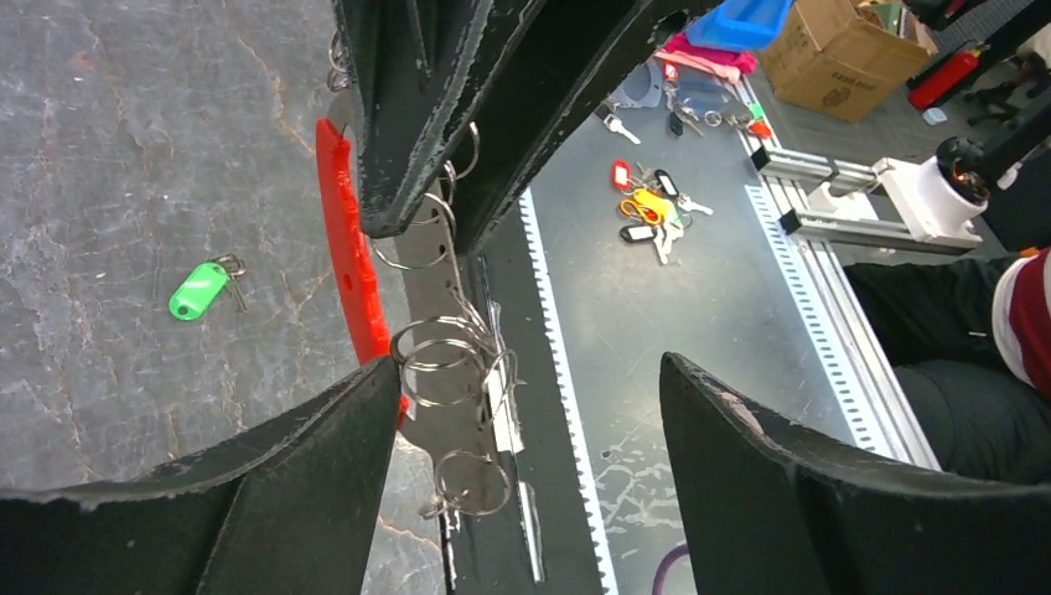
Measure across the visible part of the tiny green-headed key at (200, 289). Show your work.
Actual size ≈ 4.8 cm
Opposite edges: (176, 318), (220, 266)
Size in pixels = √((220 − 176)² + (318 − 266)²) = 68 px
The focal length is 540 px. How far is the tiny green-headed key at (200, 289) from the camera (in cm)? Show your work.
Depth = focal length × actual size / size in pixels = 540 × 4.8 / 68 = 38.1 cm
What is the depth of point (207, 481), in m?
0.07
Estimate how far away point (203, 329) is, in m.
0.38
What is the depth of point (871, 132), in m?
2.94
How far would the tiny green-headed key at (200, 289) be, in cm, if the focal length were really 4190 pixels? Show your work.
Depth = focal length × actual size / size in pixels = 4190 × 4.8 / 68 = 295.8 cm
